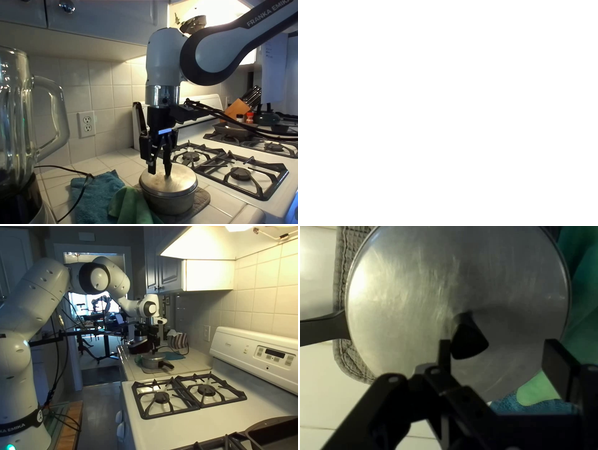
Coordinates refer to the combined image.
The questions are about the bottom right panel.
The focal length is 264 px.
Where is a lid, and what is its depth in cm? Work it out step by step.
Location: (414, 280)
Edges: (351, 267), (566, 317)
Apparent size = sqrt((566 - 351)^2 + (317 - 267)^2) = 221 px
Physical size ≈ 15.4 cm
Depth = focal length * physical size / apparent size = 264 * 15.4 / 221 = 18.4 cm
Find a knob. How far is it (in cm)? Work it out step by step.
Location: (468, 342)
Edges: (450, 346), (478, 328)
Apparent size = sqrt((478 - 450)^2 + (346 - 328)^2) = 33 px
Physical size ≈ 2.0 cm
Depth = focal length * physical size / apparent size = 264 * 2.0 / 33 = 16.0 cm
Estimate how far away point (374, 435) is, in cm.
8.4
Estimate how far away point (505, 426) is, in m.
0.08
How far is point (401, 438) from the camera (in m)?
0.12
